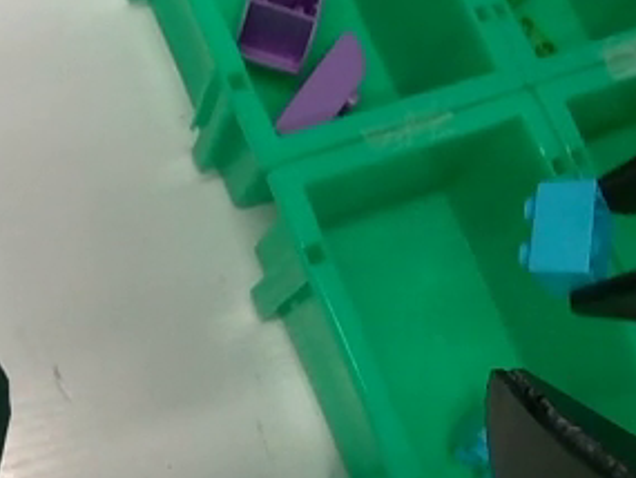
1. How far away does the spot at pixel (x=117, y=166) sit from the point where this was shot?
38.3 centimeters
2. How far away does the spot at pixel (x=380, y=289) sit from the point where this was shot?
39.9 centimeters
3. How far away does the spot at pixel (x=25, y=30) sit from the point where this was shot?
39.0 centimeters
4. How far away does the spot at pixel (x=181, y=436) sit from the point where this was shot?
35.5 centimeters
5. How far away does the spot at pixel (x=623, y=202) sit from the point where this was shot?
29.6 centimeters
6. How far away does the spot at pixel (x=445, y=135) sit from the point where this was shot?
34.2 centimeters
